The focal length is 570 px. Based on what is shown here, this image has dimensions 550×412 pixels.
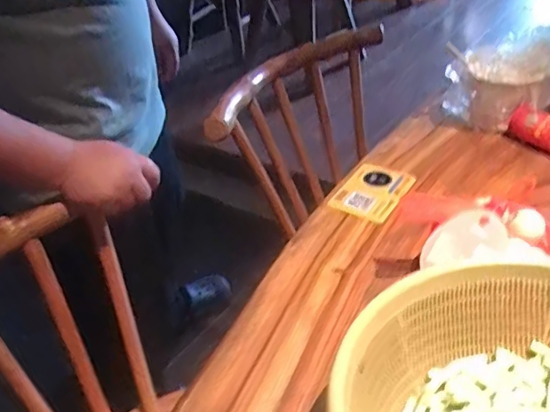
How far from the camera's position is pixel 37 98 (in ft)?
2.78

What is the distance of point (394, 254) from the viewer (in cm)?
74.3

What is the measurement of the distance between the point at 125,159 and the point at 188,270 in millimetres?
954

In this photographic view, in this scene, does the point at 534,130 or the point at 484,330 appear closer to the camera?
the point at 484,330

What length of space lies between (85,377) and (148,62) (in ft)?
1.57

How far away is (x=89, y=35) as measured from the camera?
2.635 feet

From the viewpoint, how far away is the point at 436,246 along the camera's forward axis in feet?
2.04

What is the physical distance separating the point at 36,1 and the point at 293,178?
637 mm

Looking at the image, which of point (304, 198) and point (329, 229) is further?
point (304, 198)

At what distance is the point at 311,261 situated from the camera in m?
0.74

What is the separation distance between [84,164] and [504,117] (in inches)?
26.39

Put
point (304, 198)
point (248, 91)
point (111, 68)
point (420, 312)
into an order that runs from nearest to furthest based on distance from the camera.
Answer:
point (420, 312), point (111, 68), point (248, 91), point (304, 198)

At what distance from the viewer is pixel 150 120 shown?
36.24 inches

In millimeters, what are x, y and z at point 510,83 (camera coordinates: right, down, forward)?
(379, -197, 935)

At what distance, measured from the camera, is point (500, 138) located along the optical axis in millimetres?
947

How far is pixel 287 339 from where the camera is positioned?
25.42 inches

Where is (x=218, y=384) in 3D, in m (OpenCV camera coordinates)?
(-0.060, 0.188, 0.600)

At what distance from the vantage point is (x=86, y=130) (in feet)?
2.65

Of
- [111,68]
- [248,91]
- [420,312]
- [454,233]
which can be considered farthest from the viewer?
[248,91]

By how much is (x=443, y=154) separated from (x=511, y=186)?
4.74 inches

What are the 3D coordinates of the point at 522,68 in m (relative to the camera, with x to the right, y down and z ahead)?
(0.398, -0.221, 0.933)

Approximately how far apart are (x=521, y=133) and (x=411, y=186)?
0.22 m

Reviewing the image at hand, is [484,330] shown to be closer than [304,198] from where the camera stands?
Yes
